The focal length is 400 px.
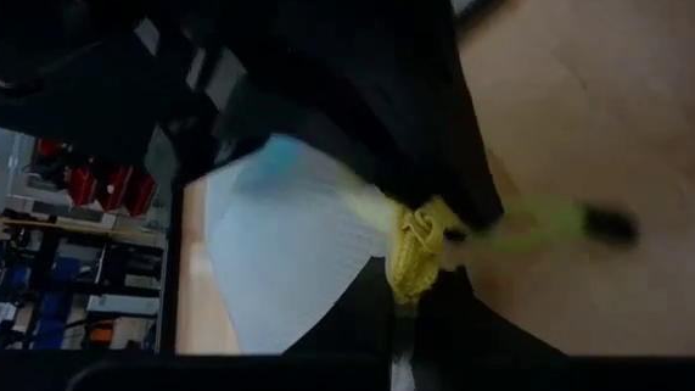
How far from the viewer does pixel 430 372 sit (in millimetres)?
74

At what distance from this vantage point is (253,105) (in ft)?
0.352

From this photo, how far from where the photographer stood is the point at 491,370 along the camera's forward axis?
49 mm

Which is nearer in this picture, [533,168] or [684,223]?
[684,223]

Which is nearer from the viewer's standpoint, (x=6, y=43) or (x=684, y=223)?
(x=6, y=43)

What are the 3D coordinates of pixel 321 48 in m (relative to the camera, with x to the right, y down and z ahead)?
(-0.006, -0.036, 0.097)

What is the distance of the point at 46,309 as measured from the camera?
3097 mm

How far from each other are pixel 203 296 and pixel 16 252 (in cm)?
344.4

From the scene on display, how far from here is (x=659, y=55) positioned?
12.8 cm

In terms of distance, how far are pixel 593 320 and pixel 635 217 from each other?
0.119ft

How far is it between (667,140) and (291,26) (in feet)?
0.391

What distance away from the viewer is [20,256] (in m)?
2.994

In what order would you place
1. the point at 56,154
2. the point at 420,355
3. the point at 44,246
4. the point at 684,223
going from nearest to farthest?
1. the point at 420,355
2. the point at 684,223
3. the point at 56,154
4. the point at 44,246

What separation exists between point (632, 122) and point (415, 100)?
0.085 m

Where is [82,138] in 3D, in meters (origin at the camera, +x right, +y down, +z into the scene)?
(-0.897, -0.193, 1.350)

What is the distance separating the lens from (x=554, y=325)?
0.135 m

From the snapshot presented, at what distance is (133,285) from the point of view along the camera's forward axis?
11.365 feet

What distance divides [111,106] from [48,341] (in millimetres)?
2841

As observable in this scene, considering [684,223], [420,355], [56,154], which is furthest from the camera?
[56,154]

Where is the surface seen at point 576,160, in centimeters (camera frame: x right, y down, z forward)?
(8.5, -1.3, 14.3)

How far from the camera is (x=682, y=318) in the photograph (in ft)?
0.351

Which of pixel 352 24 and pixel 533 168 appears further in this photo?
pixel 533 168

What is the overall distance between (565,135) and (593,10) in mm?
52
